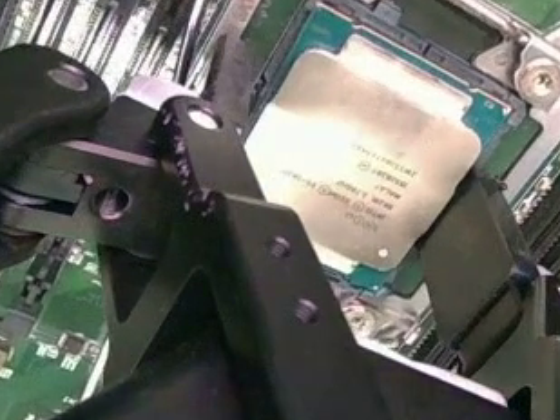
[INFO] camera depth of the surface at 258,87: 0.146 m.
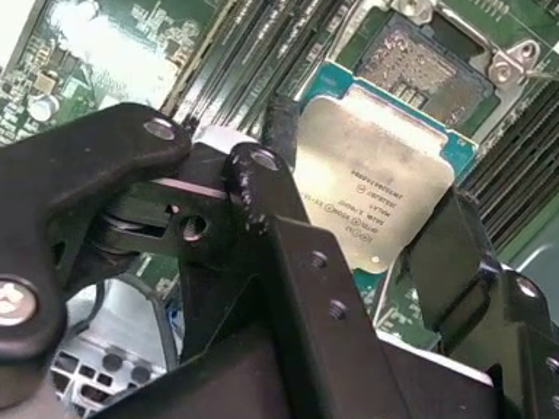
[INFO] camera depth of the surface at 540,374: 0.086 m.
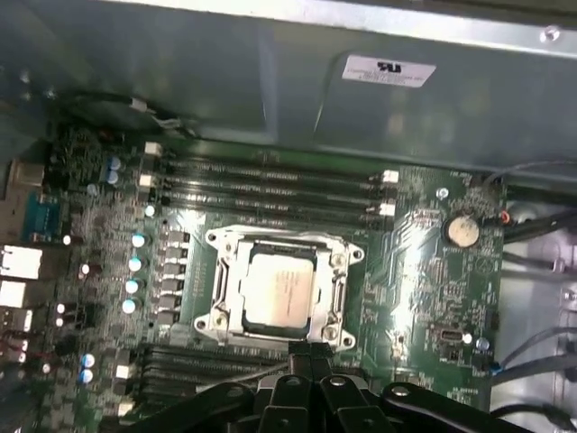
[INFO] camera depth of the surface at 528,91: 0.128 m.
